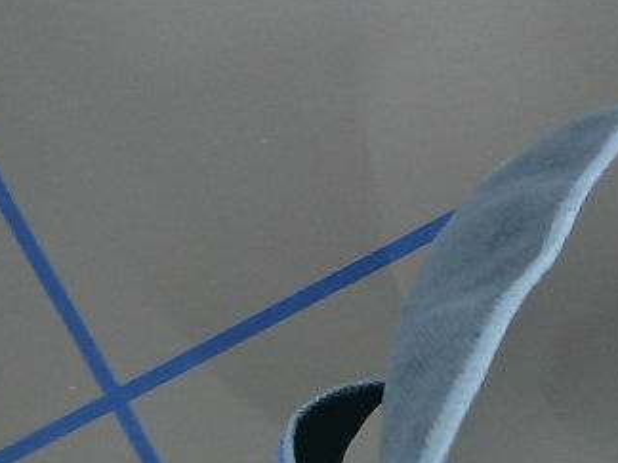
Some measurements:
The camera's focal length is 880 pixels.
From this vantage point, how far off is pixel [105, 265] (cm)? Around 50.7 cm.
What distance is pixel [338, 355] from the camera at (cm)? Around 49.7 cm.
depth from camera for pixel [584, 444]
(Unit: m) Around 0.487 m.
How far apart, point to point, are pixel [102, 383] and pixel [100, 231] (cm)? Around 8.8 cm.
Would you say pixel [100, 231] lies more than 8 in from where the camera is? Yes.
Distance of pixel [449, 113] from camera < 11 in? No.
